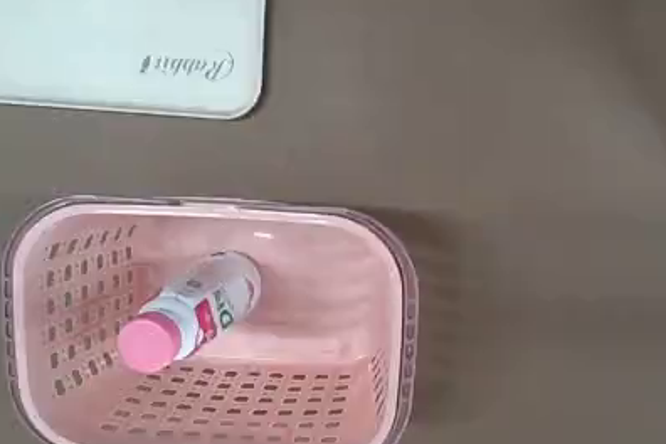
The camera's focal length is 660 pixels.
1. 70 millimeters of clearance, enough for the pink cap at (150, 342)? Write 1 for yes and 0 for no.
1
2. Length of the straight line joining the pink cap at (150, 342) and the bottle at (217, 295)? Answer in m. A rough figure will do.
0.09
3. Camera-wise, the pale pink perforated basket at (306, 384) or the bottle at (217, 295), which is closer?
bottle
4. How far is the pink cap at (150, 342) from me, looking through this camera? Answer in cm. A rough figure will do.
44
